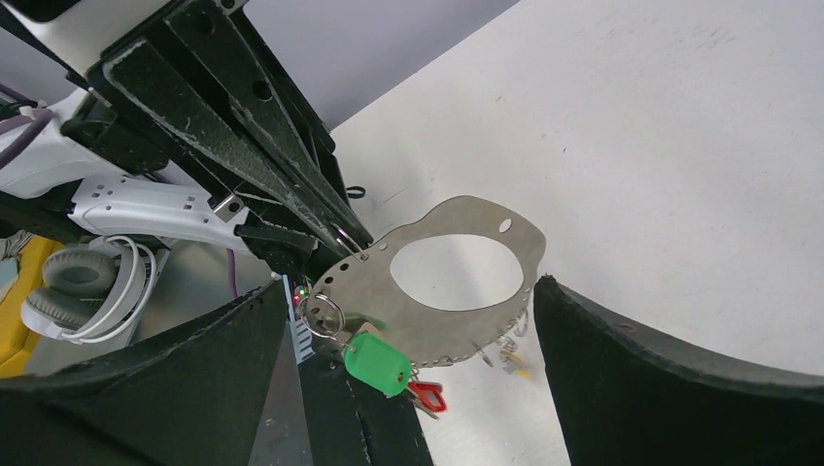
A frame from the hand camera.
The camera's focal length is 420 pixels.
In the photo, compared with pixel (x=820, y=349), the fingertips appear higher.
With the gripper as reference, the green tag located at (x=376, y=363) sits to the left.
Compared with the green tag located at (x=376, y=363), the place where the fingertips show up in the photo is higher.
